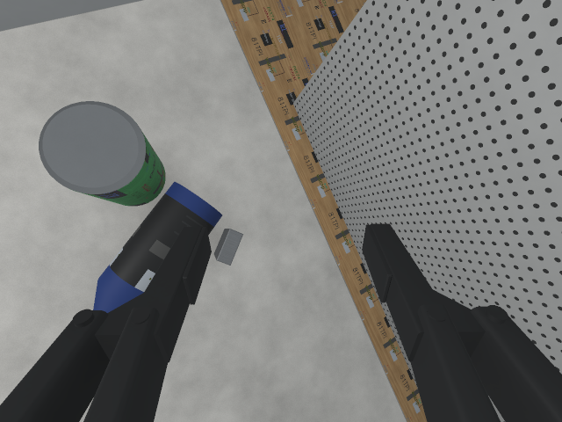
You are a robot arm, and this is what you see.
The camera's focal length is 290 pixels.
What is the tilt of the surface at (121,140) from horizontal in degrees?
Approx. 0 degrees
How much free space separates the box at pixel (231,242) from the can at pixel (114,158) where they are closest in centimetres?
Approx. 8.1cm
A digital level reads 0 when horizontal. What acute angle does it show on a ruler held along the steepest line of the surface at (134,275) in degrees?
Approx. 5 degrees
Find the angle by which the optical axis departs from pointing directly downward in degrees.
Approx. 16 degrees
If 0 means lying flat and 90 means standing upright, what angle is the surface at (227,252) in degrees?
Approx. 0 degrees
